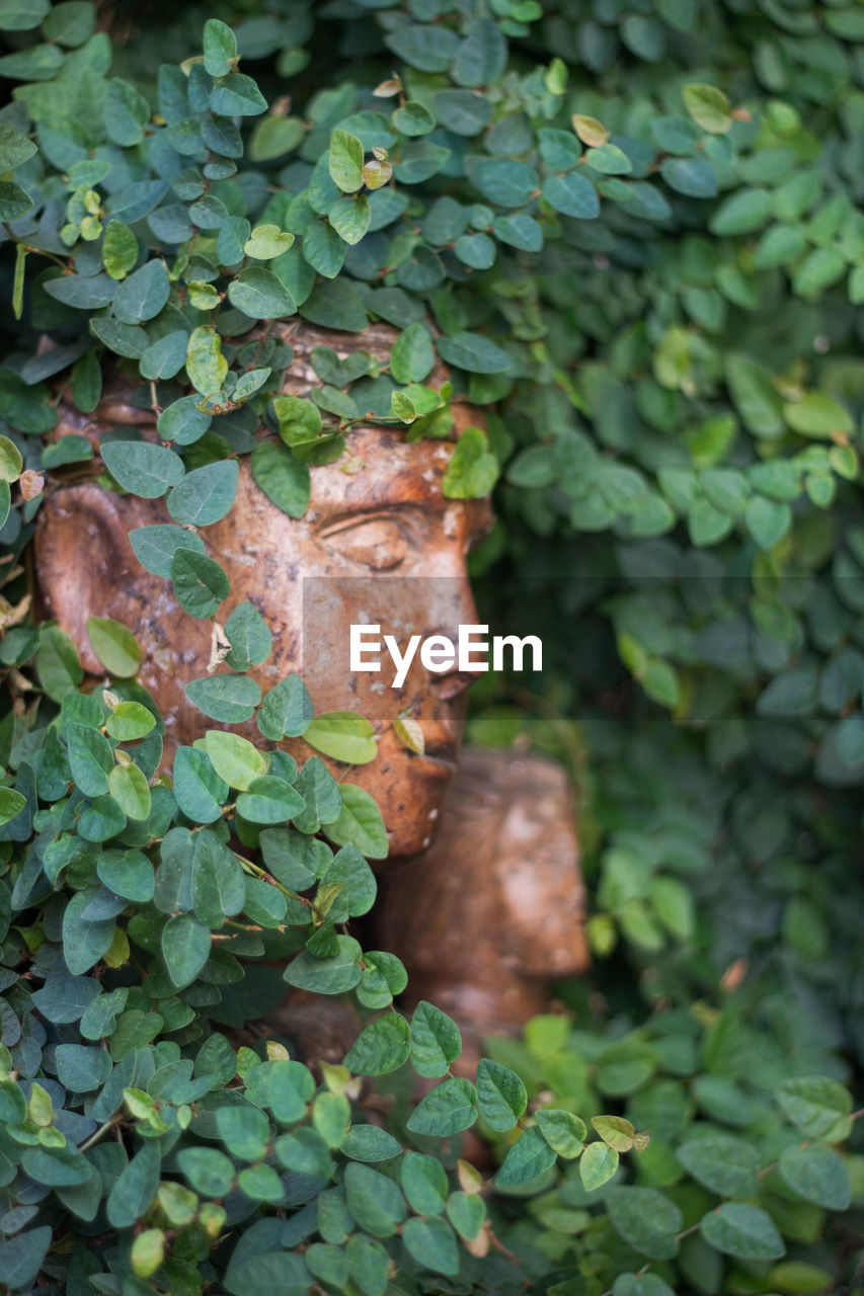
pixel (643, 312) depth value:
817 millimetres
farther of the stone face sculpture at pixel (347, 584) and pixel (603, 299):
pixel (603, 299)
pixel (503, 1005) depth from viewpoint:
822 millimetres
